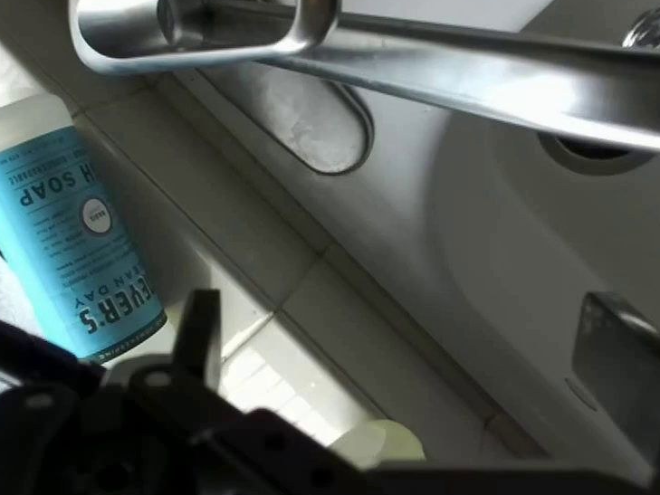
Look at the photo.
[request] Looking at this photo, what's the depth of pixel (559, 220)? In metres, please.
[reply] 0.403 m
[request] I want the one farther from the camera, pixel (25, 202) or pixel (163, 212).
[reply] pixel (163, 212)
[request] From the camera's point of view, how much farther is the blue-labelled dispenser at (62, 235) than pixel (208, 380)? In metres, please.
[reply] 0.183 m
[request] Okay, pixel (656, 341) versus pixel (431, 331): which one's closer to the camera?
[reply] pixel (656, 341)
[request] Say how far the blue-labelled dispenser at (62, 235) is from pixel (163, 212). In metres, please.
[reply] 0.061 m
